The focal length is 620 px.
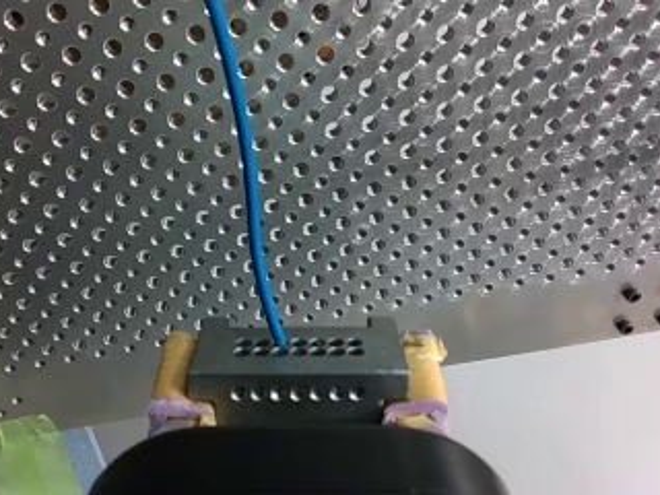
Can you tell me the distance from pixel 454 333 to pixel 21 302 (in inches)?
11.19

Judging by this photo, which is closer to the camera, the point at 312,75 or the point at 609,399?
the point at 312,75

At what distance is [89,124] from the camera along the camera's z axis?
313mm

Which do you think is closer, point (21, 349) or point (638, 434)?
point (21, 349)

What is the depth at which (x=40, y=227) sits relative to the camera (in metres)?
0.343

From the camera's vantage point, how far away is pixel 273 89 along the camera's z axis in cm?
31.9

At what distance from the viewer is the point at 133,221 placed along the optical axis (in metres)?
0.348

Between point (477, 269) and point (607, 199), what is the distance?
8.5 cm

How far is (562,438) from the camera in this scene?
21.26 inches

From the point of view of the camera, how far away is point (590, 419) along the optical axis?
534 mm

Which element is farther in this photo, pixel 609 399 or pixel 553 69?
pixel 609 399

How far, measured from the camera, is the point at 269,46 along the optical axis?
30.4 cm

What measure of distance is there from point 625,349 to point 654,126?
213 mm

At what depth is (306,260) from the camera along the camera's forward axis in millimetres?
382

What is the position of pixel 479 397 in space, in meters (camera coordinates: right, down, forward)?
(0.116, 0.116, 0.487)

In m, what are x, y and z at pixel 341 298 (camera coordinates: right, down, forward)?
(0.007, 0.033, 0.403)

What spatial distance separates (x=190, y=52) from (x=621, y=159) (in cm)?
24.0
